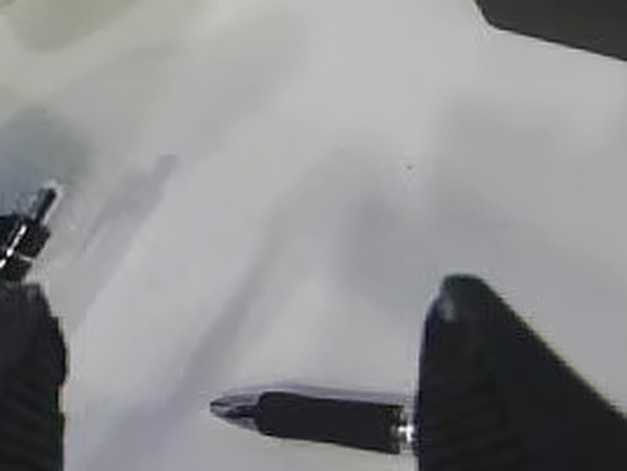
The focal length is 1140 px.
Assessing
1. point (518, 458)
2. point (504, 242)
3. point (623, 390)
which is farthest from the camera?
point (504, 242)

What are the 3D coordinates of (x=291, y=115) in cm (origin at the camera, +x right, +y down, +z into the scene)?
(-0.7, -3.6, 34.8)

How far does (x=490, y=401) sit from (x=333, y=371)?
22.1cm

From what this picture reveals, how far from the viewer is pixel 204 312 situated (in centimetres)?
33.8

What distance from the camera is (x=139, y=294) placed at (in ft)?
1.15

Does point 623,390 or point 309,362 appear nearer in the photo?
point 623,390

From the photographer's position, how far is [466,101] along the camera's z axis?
0.32 m

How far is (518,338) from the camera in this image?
0.10 metres

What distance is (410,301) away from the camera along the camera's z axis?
1.023ft

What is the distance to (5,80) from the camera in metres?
0.41

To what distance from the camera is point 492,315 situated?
11.0 centimetres

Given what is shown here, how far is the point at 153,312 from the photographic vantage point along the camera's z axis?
1.134ft

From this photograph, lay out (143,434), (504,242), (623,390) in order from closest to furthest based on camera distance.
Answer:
1. (623,390)
2. (504,242)
3. (143,434)

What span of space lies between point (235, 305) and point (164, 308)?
0.078 feet

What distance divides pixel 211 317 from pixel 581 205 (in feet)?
0.36

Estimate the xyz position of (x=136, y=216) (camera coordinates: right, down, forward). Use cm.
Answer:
(-5.6, -0.6, 36.1)

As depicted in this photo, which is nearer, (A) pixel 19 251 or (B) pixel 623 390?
(B) pixel 623 390

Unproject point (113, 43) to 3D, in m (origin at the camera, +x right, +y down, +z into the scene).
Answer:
(-0.069, -0.066, 0.391)

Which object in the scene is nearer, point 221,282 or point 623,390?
point 623,390

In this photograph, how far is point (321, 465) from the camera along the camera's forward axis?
0.31m

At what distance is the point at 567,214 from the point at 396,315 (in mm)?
52

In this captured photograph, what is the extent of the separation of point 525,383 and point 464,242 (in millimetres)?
215

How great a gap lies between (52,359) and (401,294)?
0.21 metres
